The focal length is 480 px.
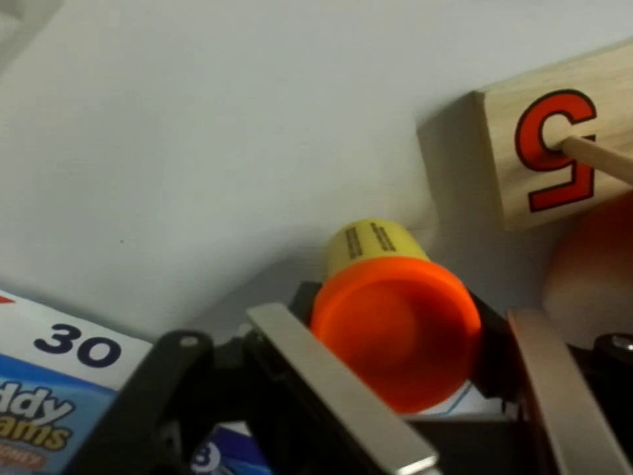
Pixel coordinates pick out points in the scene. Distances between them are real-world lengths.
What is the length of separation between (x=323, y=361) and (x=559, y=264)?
0.124 meters

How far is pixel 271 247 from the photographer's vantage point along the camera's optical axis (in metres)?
0.197

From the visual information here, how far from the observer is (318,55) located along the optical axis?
17.0 centimetres

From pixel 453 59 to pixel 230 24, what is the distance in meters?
0.078

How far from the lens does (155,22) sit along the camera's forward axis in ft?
0.548

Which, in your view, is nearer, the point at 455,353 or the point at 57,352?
the point at 455,353

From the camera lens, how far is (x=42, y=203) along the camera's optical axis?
0.637 feet

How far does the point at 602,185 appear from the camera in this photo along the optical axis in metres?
0.170

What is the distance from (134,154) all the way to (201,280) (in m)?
0.059

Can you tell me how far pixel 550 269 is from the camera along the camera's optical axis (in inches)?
7.48

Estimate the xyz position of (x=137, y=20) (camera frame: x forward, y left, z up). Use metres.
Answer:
(0.167, 0.063, 0.076)

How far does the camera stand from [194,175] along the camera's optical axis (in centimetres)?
18.8

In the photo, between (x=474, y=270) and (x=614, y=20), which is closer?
(x=614, y=20)

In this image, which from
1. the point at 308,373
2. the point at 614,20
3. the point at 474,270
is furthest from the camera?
the point at 474,270

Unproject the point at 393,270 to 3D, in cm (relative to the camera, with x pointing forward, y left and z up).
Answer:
(12.4, -1.9, -0.8)

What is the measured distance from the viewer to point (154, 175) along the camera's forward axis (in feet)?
0.619

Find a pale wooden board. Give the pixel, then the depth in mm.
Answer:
(619, 119), 162 mm

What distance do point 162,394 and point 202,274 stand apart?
11.5 cm
